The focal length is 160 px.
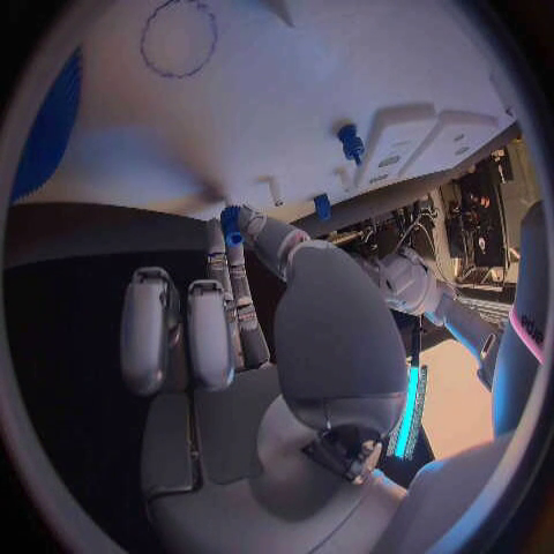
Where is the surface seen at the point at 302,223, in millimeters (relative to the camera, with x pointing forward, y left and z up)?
(304, -61, 86)

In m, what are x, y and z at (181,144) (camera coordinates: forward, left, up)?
(0.059, 0.045, 0.052)

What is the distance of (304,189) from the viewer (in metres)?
0.158

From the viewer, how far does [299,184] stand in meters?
0.143

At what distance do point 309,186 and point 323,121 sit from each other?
83mm

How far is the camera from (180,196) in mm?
97

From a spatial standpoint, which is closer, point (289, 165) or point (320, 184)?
point (289, 165)

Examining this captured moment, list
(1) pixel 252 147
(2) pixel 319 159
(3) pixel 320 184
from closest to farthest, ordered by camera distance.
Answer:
(1) pixel 252 147
(2) pixel 319 159
(3) pixel 320 184

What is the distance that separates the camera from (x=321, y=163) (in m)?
0.116

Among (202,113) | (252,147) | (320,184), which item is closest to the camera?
(202,113)

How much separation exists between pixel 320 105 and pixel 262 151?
0.137 ft

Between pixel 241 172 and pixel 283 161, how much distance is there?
3.1cm

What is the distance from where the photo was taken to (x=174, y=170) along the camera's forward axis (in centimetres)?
7.2

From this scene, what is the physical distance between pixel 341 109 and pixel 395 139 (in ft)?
0.192

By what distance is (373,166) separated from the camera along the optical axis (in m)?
0.119

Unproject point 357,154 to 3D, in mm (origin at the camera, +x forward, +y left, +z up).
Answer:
(83, -56, 65)

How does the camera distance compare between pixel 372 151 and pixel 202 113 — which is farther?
pixel 372 151

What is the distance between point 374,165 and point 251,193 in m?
0.121

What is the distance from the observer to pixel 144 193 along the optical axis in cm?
7.4

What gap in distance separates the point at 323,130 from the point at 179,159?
3.44 inches

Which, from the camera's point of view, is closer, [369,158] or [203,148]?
[203,148]

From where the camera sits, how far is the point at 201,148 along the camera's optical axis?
0.067 metres

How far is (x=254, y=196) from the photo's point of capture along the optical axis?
0.141 metres
